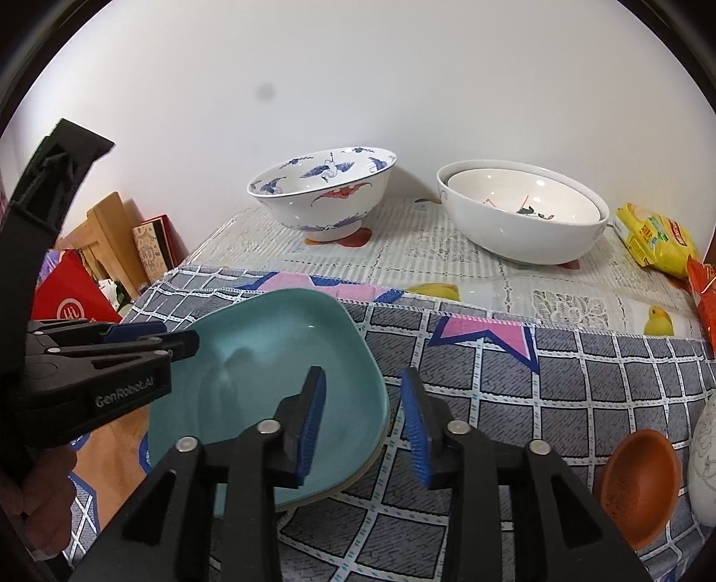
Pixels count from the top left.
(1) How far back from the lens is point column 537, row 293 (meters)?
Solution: ~0.203 meters.
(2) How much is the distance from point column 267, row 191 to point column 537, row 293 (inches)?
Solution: ~13.0 inches.
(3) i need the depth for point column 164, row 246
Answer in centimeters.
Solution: ~56.3 centimeters.
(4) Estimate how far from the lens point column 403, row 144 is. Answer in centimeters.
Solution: ~34.1 centimeters.
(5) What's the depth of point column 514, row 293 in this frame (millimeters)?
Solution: ~206 millimeters.
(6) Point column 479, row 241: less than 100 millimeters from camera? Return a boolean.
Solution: False
